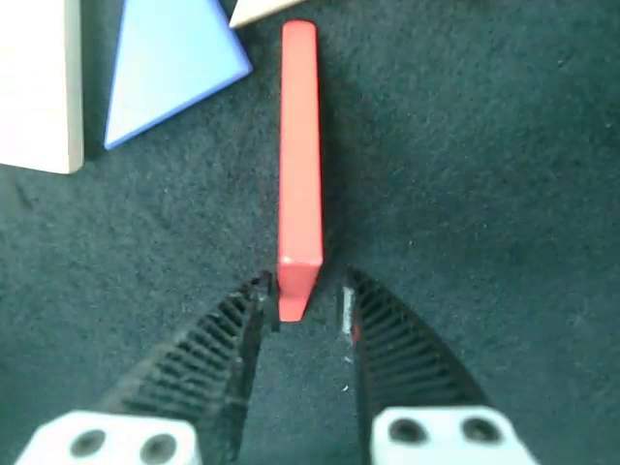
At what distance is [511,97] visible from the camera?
124mm

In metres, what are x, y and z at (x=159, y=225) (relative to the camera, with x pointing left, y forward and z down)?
(0.047, 0.141, 0.000)

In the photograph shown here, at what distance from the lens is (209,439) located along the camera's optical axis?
78 millimetres

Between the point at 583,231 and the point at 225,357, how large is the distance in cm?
11.7

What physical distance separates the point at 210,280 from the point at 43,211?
0.057m

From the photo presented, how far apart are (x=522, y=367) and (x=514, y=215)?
2.36 inches

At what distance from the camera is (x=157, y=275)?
0.486ft

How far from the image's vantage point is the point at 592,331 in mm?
154

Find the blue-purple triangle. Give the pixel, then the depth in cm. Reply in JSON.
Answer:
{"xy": [166, 58], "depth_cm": 11.6}

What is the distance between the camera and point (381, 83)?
0.406 ft

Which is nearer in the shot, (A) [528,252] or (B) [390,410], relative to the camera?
(B) [390,410]

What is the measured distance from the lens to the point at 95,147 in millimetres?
132

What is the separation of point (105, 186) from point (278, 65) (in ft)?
0.214

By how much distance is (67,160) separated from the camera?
0.124m

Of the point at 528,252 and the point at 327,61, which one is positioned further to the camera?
the point at 528,252

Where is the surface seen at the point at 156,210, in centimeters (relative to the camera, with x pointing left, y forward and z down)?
(4.7, 14.0, -0.4)

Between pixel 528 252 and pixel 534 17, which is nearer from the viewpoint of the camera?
pixel 534 17

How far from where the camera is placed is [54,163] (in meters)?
0.124
